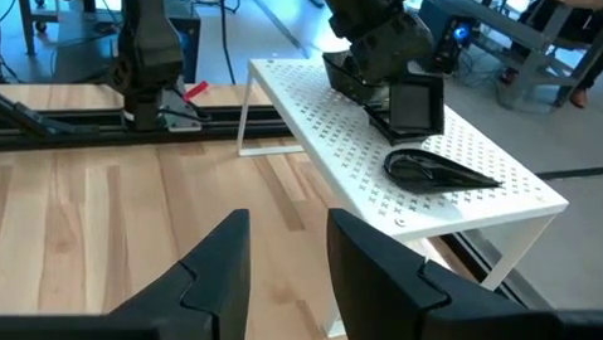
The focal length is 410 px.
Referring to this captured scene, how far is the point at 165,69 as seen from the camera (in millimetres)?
525

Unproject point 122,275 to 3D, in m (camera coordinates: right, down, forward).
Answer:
(-0.188, 0.111, 0.414)

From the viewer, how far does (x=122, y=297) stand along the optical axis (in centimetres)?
39.4

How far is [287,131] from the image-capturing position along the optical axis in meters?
0.687

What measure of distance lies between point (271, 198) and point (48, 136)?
1.037 feet

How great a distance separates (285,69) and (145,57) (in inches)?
7.08

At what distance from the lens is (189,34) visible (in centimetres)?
212.8

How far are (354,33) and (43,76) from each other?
221.4cm

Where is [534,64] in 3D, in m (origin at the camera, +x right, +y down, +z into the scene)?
(1.692, -0.772, 3.151)

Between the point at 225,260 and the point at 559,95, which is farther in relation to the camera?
the point at 559,95

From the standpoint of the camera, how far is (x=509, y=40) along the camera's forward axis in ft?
11.407

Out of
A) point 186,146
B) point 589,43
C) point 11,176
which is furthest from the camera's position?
point 589,43

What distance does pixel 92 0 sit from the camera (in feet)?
8.037

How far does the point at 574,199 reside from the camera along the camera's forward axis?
2411 millimetres

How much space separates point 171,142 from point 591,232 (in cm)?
231.4

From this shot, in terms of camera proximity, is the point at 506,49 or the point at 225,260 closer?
the point at 225,260

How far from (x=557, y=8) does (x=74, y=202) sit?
11.431ft

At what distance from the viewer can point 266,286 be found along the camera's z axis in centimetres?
44.9

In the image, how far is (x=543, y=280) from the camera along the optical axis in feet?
6.039

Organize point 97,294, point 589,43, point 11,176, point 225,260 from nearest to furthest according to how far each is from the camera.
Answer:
point 225,260, point 97,294, point 11,176, point 589,43

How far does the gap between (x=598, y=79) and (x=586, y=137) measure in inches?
66.32

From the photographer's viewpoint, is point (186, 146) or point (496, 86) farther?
point (496, 86)

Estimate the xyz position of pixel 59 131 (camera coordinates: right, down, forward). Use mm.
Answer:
(-333, -53, 529)
